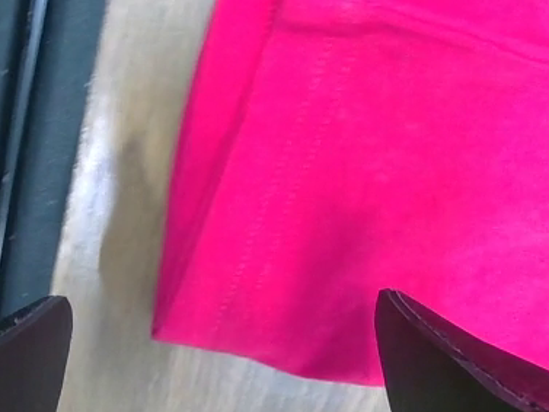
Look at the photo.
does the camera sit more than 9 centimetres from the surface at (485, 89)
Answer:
yes
